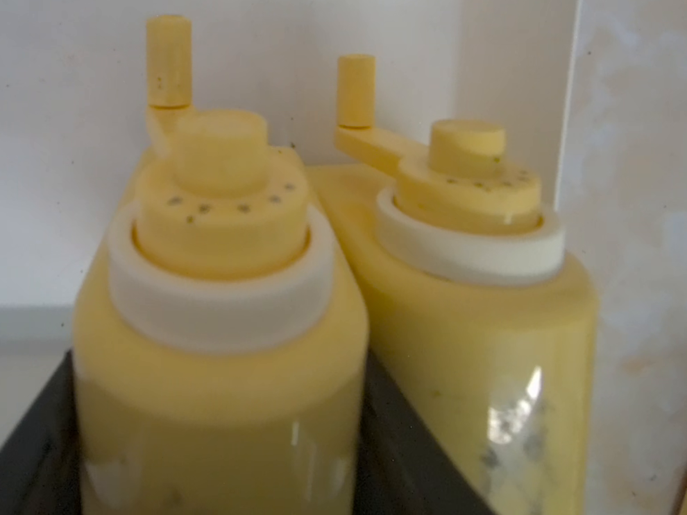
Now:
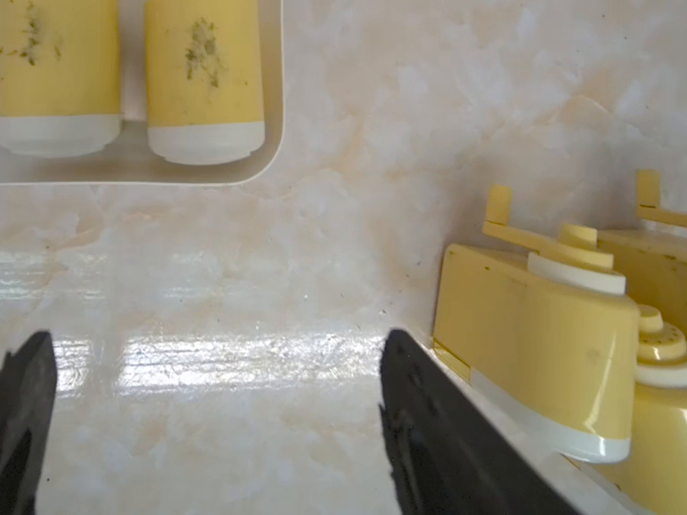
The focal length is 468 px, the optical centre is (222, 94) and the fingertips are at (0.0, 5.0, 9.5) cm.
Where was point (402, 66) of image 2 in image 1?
[671, 210]
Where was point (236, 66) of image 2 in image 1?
[574, 467]
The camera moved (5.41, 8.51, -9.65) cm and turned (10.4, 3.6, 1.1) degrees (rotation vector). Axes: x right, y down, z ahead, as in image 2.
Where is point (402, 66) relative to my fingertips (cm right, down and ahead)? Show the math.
Match in image 1: (671, 210)
Lens distortion: small
With the camera's turn undone = (671, 210) rotated by (-10.4, -3.6, -1.1) degrees = (645, 287)
Disparity in x = 645 - 402 = 243 px
Pixels from centre = 645 - 222 = 423 px
Depth = (focal length · move right - pixels from centre · move ahead) / disparity = (468 · 5.41 - 423 · (-9.65)) / 243 = (2531.88 - (-4081.95)) / 243 = 6613.83 / 243 = 27.2 cm
Right of the camera = (x - centre x) · depth / focal length = (402 - 222) · 27.2 / 468 = 10.5 cm
Down from the camera = (y - centre y) · depth / focal length = (66 - 94) · 27.2 / 468 = -1.6 cm
From the fingertips = (right, down, depth) - fingertips = (10.5, -1.6, 27.2) - (0.0, 5.0, 9.5) = (10.5, -6.6, 17.7) cm
Between the fingers? no
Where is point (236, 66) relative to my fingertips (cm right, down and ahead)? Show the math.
Match in image 1: (574, 467)
Lens distortion: small
With the camera's turn undone = (574, 467) rotated by (-10.4, -3.6, -1.1) degrees = (597, 598)
Disparity in y = 598 - 66 = 532 px
Pixels from centre = 598 - 94 = 504 px
Depth = (focal length · move down - pixels from centre · move ahead) / disparity = (468 · 8.51 - 504 · (-9.65)) / 532 = (3982.68 - (-4863.6)) / 532 = 8846.28 / 532 = 16.6 cm
Right of the camera = (x - centre x) · depth / focal length = (236 - 222) · 16.6 / 468 = 0.5 cm
Down from the camera = (y - centre y) · depth / focal length = (66 - 94) · 16.6 / 468 = -1.0 cm
From the fingertips = (right, down, depth) - fingertips = (0.5, -1.0, 16.6) - (0.0, 5.0, 9.5) = (0.5, -6.0, 7.1) cm
Between the fingers? no
